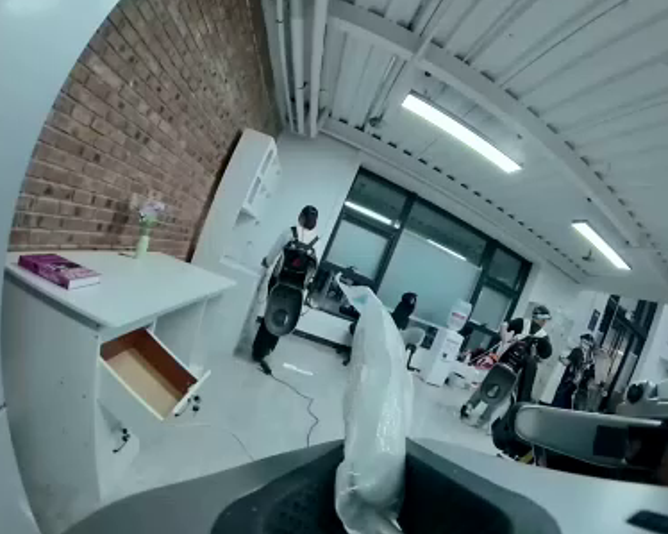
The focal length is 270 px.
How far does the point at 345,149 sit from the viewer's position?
13.170ft

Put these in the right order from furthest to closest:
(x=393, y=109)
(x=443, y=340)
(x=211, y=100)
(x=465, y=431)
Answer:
(x=443, y=340), (x=393, y=109), (x=465, y=431), (x=211, y=100)

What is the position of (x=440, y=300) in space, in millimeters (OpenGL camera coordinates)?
(1854, -571, -4456)

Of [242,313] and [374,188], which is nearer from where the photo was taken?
[242,313]

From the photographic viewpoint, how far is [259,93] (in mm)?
2563

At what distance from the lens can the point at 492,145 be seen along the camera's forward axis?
219.3 centimetres

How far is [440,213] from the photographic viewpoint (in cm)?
440.3

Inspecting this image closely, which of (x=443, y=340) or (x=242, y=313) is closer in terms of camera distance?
(x=242, y=313)

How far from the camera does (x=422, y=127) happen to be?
3.164 metres

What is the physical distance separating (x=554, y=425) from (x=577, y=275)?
611.6 centimetres

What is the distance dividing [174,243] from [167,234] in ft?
0.610

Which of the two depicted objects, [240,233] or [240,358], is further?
[240,233]

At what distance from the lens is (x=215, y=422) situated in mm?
1504

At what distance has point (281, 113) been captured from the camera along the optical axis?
11.489 ft

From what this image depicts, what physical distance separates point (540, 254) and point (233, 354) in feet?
16.913

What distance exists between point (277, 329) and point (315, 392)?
2.270ft

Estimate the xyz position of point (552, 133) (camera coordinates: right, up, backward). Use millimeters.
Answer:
(1999, 1372, -1990)

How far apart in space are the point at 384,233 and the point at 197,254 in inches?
113.50

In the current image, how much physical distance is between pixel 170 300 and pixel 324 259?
11.080ft

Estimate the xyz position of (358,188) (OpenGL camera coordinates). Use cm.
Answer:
(37.0, 128.0, -436.2)

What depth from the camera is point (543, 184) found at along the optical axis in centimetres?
281.4

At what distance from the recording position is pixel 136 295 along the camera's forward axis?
0.921 m

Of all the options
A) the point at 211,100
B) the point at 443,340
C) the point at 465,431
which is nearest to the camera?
the point at 211,100
